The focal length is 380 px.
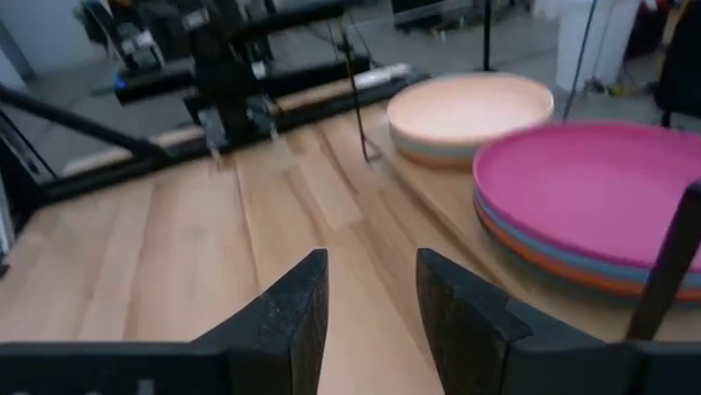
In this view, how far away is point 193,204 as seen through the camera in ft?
1.752

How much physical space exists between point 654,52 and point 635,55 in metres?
0.170

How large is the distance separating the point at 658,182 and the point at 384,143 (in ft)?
0.918

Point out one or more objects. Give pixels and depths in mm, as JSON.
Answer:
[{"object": "pink plate", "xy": [598, 189], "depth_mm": 330}]

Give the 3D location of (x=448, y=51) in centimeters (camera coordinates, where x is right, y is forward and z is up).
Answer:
(81.7, 315.4, 122.0)

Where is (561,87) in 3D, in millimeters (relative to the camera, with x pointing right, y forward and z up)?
(1300, 2327, 677)

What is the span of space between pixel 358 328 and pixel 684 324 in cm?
21.9

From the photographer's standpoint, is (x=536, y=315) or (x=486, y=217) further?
(x=486, y=217)

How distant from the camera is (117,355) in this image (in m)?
0.034

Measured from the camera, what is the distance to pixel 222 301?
37.3 cm

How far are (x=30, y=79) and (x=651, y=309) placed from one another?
580.6 centimetres

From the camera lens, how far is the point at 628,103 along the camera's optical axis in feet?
6.873

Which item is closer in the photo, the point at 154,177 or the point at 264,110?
the point at 154,177

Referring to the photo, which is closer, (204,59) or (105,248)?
(105,248)

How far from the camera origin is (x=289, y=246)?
42.6cm

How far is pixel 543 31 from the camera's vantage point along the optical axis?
327.8 cm

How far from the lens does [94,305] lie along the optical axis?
0.398m

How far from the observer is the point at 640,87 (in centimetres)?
221.7
